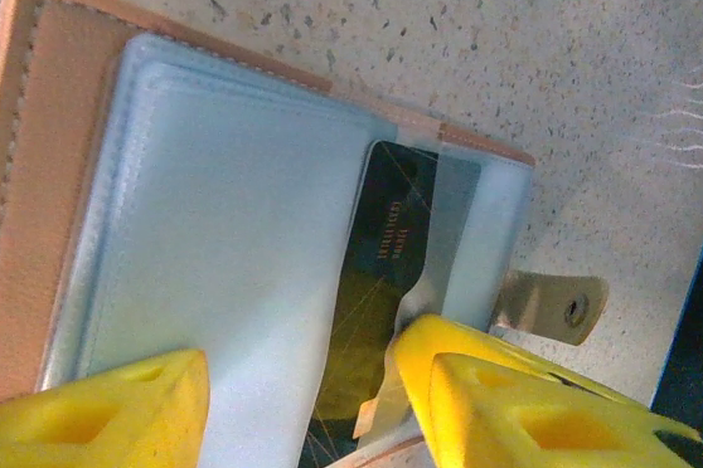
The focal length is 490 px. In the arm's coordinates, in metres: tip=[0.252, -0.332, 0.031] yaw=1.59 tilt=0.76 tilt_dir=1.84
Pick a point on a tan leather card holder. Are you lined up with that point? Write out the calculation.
Tan leather card holder: at (44, 150)
Spot straight below the gripper: (268, 346)
Offset right in the image ≈ -0.036 m
Offset up in the image ≈ 0.047 m
Image right, in the arm's axes = (cos(yaw), sin(yaw)) = (cos(1.59), sin(1.59)) = (-0.019, 1.000)
Image up, in the arm's axes = (-sin(yaw), cos(yaw)) = (-1.000, -0.019)
Move = offset right × image right + offset up × image up = -0.036 × (-0.019, 1.000) + 0.047 × (-1.000, -0.019) = (-0.046, -0.037) m
New position = tip + move = (0.252, -0.332) + (-0.046, -0.037) = (0.206, -0.369) m
Distance to move = √((-0.046)² + (-0.037)²) = 0.059 m
Lined up (within 0.02 m)? 0.059 ≥ 0.02, so no
